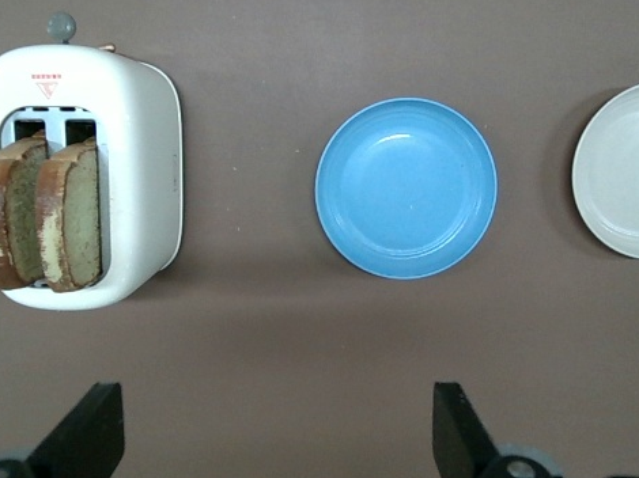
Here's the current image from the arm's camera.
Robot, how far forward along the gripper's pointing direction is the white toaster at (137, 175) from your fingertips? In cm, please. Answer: 28.3 centimetres.
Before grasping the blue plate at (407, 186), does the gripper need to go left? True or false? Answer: false
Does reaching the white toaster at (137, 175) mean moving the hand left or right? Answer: Left, I think.
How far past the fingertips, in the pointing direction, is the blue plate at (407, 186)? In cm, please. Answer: About 43.3 centimetres along the axis.
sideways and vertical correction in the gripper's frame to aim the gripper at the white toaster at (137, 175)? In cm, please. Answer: Shift 13.7 centimetres to the left and 5.3 centimetres up.
